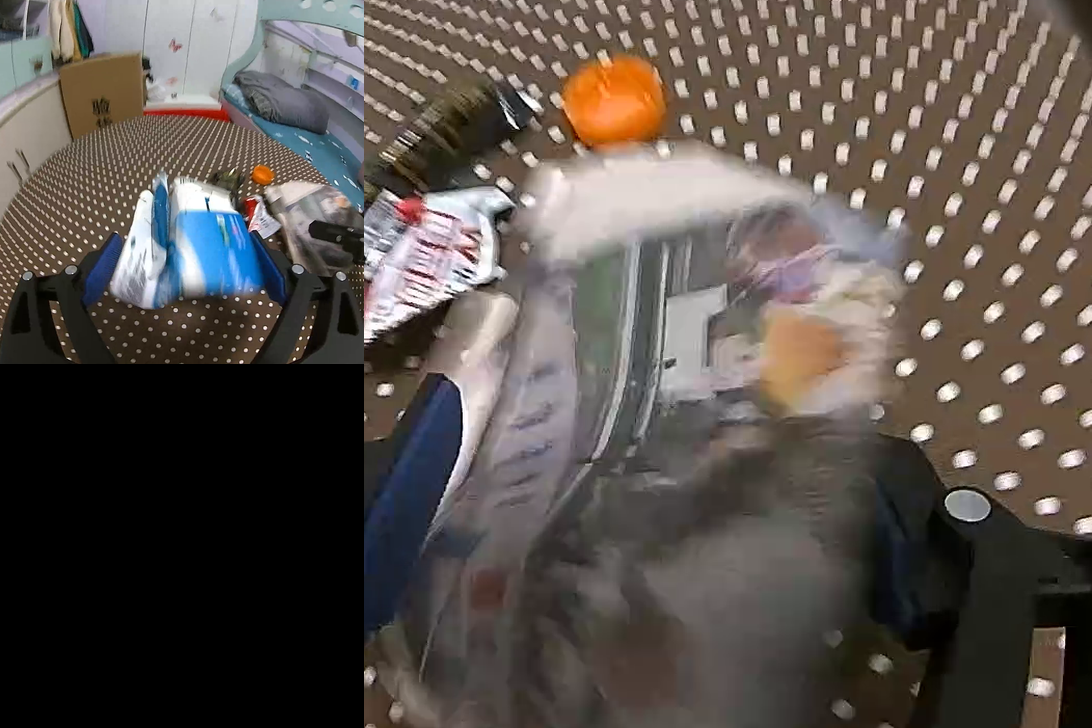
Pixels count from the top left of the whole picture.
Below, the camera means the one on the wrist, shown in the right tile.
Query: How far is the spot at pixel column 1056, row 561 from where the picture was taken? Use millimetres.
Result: 75 mm.
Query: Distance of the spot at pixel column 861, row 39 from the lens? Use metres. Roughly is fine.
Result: 0.18 m.
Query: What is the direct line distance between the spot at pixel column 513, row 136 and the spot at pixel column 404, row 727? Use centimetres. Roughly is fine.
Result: 18 cm.
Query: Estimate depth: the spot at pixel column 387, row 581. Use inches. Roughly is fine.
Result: 3 in.
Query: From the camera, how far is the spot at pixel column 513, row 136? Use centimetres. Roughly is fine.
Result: 18 cm.
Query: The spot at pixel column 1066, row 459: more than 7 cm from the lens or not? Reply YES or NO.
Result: YES.
